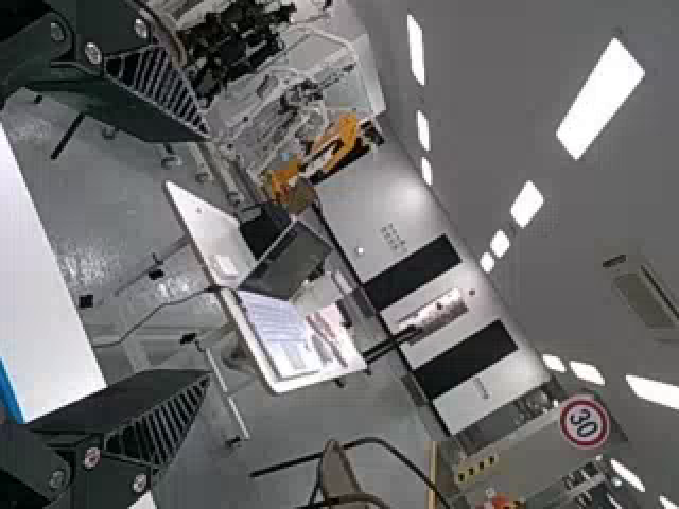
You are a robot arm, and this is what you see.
Query: hey which is further back, point <196, 54> or point <172, 261>
Result: point <196, 54>
Query: Kindly provide the distance between point <213, 395> and point <215, 253>. I need it in m.
Result: 1.27
Query: Please give distance of point <595, 355> from point <196, 54>. I need it in m.
Result: 5.83
